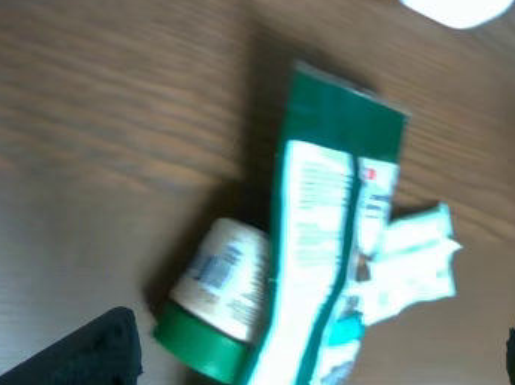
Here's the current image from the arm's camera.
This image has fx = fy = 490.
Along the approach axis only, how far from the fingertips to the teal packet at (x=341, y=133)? 0.213m
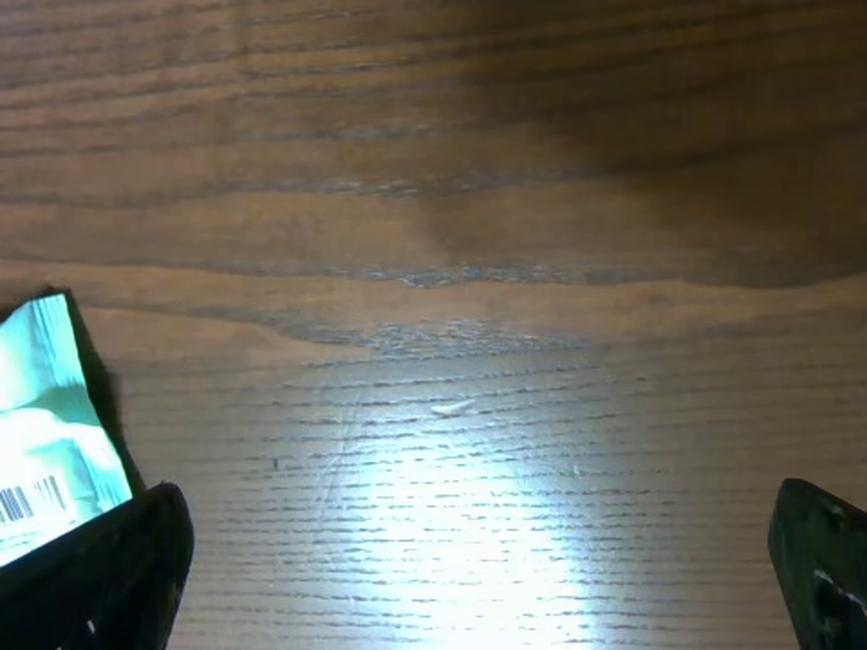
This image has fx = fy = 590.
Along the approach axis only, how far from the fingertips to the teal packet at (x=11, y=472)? 0.073m
